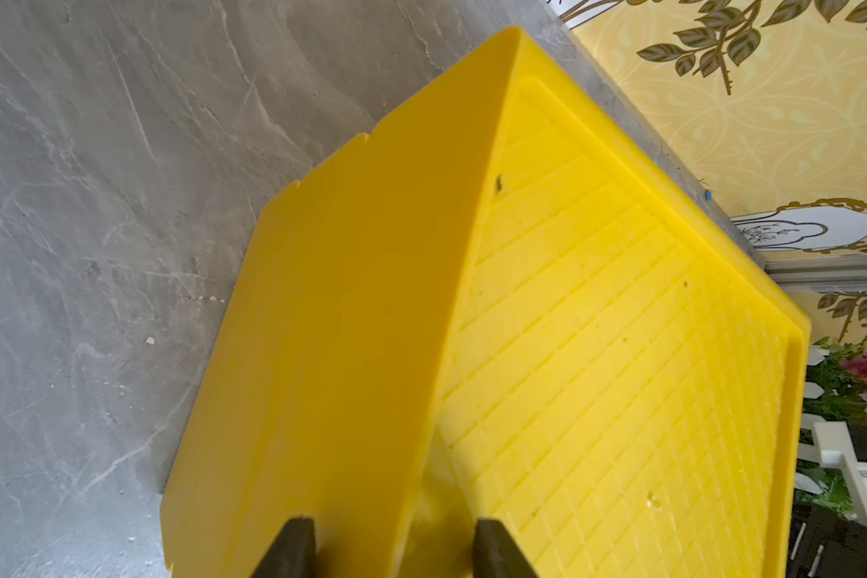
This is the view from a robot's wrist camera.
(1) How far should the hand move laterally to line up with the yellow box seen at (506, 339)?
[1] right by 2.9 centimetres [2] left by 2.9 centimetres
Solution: 1
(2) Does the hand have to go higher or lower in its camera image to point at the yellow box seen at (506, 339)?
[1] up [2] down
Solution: 1
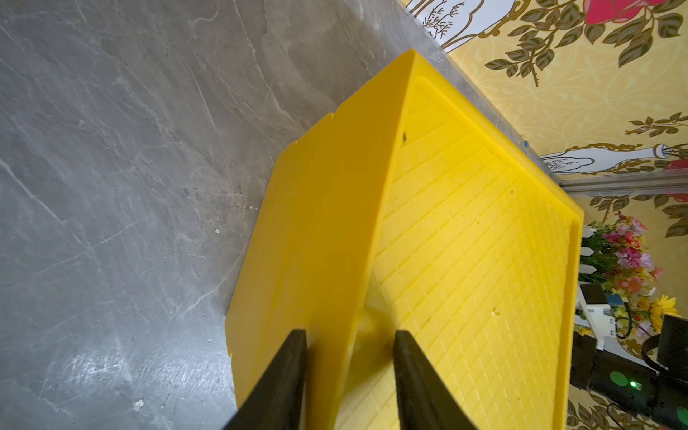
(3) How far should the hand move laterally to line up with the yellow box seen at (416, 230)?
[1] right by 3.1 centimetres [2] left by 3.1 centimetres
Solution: 1
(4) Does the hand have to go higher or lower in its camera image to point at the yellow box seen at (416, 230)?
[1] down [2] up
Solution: 2
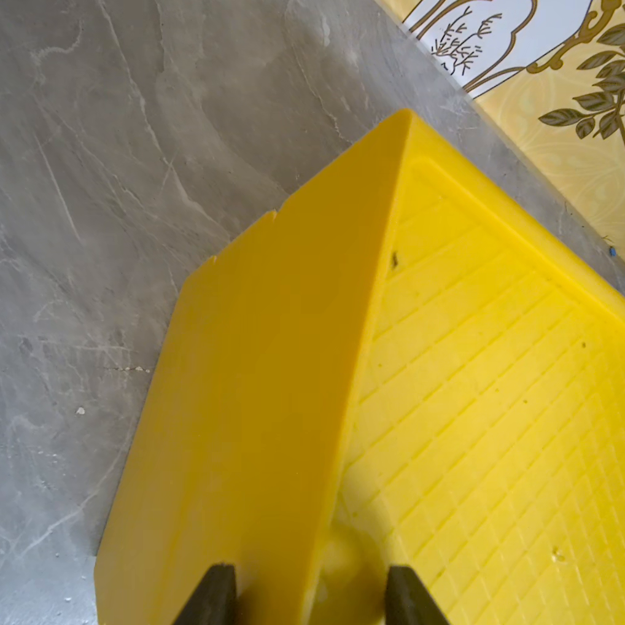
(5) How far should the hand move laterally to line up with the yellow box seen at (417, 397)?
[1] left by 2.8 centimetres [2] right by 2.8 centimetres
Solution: 2
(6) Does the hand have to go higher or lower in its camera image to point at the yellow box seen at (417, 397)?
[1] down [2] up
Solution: 2
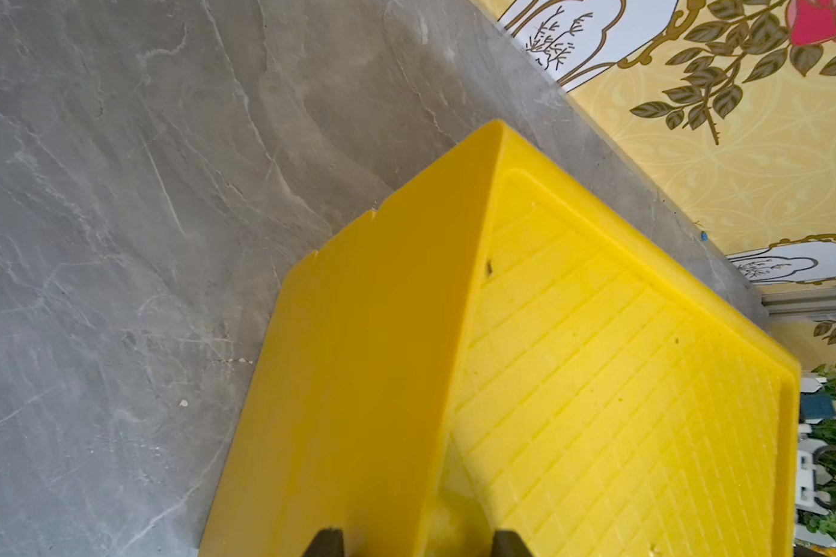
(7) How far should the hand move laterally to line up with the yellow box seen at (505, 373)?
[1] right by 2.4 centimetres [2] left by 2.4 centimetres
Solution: 1
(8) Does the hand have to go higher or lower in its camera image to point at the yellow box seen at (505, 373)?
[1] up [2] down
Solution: 1
